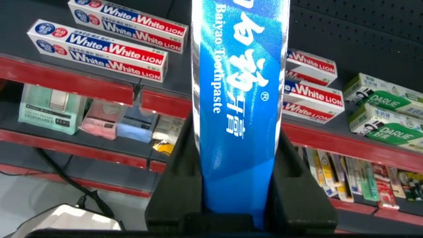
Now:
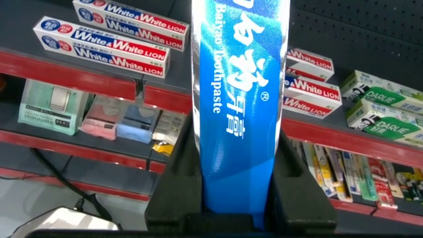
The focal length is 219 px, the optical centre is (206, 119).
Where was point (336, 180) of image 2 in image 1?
[337, 180]
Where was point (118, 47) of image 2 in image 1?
[114, 52]
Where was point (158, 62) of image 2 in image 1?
[155, 67]
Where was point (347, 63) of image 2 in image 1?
[352, 64]
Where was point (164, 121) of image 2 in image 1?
[164, 120]
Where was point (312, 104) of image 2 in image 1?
[314, 109]
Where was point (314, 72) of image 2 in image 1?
[316, 75]
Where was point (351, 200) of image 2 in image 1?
[352, 200]
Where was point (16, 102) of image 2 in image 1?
[16, 101]
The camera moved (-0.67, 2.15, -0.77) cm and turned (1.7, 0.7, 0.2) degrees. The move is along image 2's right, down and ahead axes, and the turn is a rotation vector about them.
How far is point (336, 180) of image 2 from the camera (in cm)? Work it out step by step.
In image 1: (337, 180)
Lens distortion: small
Without the rotation = (337, 180) rotated by (-1.7, -0.7, -0.2) degrees = (335, 186)
Shift in y = 186 - 180 = 6 px, too small to triangulate
Estimated depth ≈ 81.5 cm
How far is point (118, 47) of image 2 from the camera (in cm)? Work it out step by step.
In image 1: (114, 52)
Lens distortion: small
Without the rotation = (114, 52) rotated by (-1.7, -0.7, -0.2) degrees = (111, 59)
Shift in y = 59 - 47 = 12 px
Pixels from centre = 59 - 119 = -60 px
Depth = (focal length · move down - pixels from centre · move ahead) / shift = (219 · 2.15 - (-60) · (-0.77)) / 12 = (470.85 - 46.2) / 12 = 424.65 / 12 = 35.4 cm
